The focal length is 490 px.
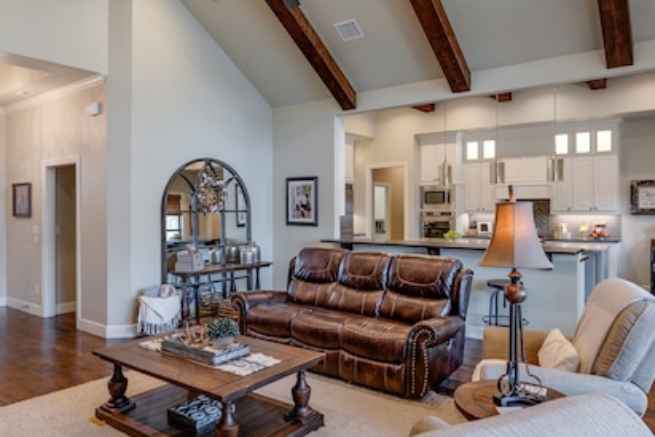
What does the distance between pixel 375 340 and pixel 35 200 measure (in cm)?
514

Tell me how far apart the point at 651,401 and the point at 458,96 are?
351 cm

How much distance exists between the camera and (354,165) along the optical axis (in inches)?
364

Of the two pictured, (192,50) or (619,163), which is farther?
(619,163)

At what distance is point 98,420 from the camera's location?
10.7 feet

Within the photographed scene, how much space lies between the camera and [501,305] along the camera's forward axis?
5239mm

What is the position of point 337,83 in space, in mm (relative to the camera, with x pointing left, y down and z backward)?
(-125, -1680, -5986)

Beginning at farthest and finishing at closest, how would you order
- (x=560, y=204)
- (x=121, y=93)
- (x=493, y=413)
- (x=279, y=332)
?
(x=560, y=204) → (x=121, y=93) → (x=279, y=332) → (x=493, y=413)

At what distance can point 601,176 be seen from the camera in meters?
7.56

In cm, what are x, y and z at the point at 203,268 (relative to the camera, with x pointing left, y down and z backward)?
(146, 58, -581)

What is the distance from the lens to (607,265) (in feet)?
22.9

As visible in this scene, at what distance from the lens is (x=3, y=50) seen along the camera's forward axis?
454 cm

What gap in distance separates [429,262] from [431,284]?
0.22 m

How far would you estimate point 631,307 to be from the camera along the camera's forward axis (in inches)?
88.5

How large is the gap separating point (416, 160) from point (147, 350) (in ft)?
20.9

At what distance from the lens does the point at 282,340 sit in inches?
168

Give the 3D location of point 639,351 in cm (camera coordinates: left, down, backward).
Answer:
(-143, 60, -219)

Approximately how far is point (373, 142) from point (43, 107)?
5332mm

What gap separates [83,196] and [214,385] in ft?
13.0

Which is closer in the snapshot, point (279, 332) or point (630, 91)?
point (279, 332)

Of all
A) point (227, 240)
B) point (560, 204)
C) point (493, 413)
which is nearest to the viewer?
point (493, 413)

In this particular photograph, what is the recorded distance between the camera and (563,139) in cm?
782

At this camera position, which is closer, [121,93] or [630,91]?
[121,93]
